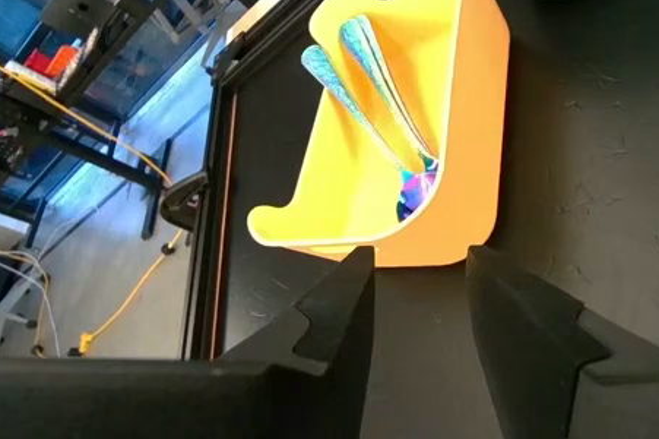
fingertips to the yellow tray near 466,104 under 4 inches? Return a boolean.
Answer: False
